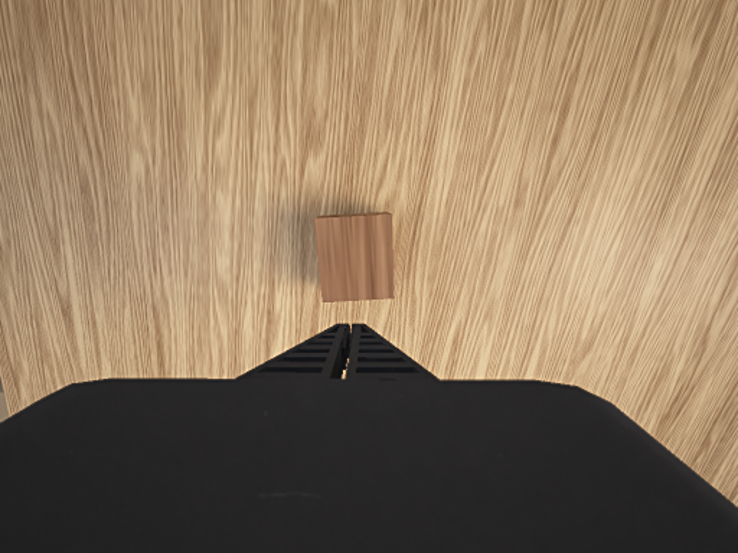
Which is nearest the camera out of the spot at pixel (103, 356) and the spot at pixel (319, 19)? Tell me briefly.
the spot at pixel (319, 19)
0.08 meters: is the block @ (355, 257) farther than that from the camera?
yep
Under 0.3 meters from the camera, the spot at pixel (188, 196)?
yep
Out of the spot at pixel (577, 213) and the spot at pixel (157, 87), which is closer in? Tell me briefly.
The spot at pixel (157, 87) is closer.
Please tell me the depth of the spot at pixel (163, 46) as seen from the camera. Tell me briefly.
I'd say 0.177 meters.
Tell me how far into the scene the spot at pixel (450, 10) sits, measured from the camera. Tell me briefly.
It's roughly 0.176 meters from the lens.
